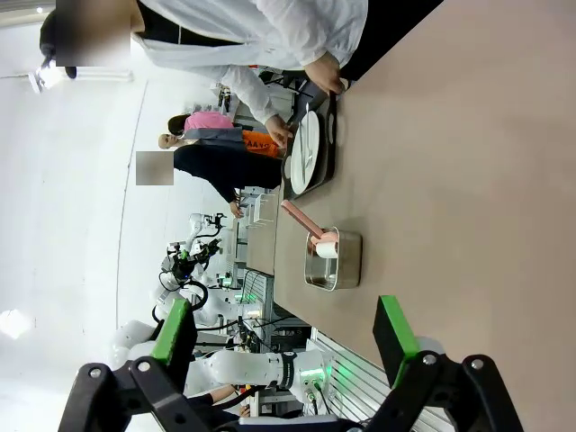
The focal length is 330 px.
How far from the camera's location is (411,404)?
0.09 metres

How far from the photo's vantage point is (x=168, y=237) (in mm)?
4752

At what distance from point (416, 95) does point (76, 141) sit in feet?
18.05

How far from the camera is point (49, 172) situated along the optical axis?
4.25 meters

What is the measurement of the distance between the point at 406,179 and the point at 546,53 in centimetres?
30.6

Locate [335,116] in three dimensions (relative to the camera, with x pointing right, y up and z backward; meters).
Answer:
(0.121, 0.277, -0.823)

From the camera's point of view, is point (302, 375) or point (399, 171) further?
point (302, 375)

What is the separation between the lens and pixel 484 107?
34.6 cm

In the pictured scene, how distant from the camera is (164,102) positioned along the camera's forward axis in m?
4.96

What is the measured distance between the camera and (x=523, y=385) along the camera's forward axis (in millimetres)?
247

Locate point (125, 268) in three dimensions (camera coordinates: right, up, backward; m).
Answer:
(-2.469, -0.703, -4.501)

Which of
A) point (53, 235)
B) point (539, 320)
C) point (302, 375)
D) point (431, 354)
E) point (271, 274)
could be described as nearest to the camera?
point (431, 354)

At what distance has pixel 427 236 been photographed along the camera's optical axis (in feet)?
1.47

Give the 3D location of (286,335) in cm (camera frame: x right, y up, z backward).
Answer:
(-1.8, -88.2, -245.4)

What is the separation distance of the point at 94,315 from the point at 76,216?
1551 millimetres

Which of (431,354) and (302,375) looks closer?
(431,354)

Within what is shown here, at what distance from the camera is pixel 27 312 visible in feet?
12.74

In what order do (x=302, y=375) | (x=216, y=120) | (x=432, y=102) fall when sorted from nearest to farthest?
(x=432, y=102) < (x=302, y=375) < (x=216, y=120)

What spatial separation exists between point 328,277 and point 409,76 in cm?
47.4

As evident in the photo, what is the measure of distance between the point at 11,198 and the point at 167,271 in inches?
195.66

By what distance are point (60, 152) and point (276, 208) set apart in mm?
4449

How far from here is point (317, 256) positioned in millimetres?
776

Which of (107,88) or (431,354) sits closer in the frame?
(431,354)
